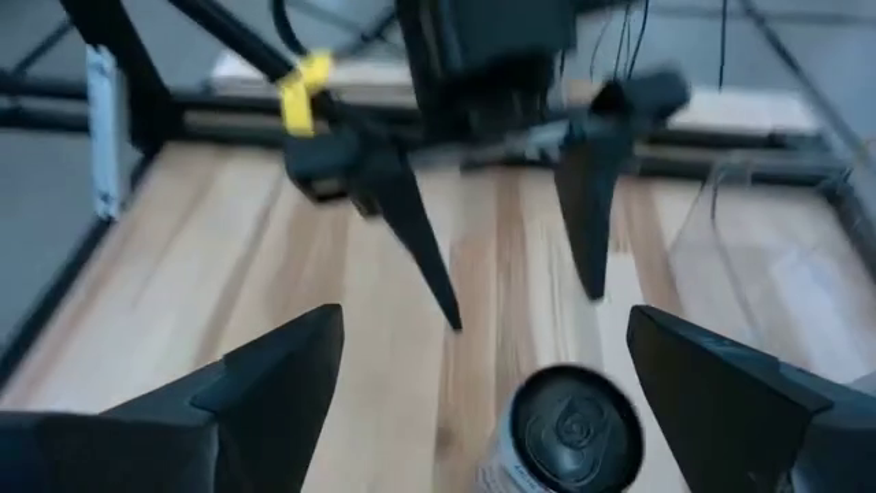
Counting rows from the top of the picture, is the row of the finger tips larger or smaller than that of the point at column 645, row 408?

The row number is smaller for the finger tips.

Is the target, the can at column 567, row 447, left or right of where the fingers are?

Right, that's it.

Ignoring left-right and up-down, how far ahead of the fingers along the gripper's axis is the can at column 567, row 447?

3 cm from the fingertips.

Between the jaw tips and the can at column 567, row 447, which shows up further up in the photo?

In the photo, the jaw tips appear further up.

